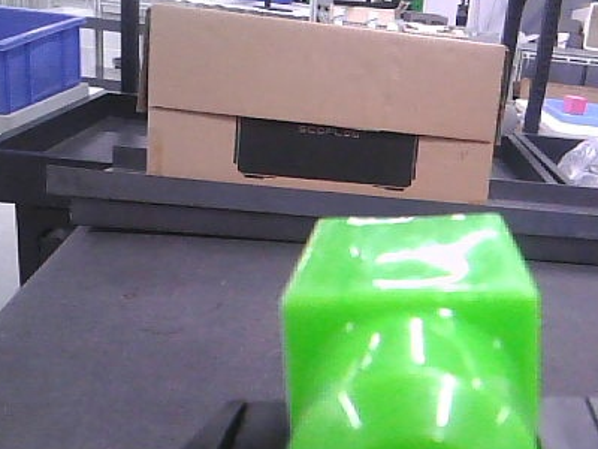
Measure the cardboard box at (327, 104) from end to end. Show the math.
True span ≈ 44.6 cm
Edge pixels: (149, 88), (497, 121)
Apparent span = √((497 − 149)² + (121 − 88)²) = 350 px
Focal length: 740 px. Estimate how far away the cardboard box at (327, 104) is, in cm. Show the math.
Distance from the camera = focal length × true span ÷ apparent span = 740 × 44.6 ÷ 350 = 94.3 cm
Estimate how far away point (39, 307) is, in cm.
76.1
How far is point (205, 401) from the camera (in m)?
0.639
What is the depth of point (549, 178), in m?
1.575
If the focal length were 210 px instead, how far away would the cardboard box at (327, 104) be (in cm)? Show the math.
Distance from the camera = focal length × true span ÷ apparent span = 210 × 44.6 ÷ 350 = 26.8 cm
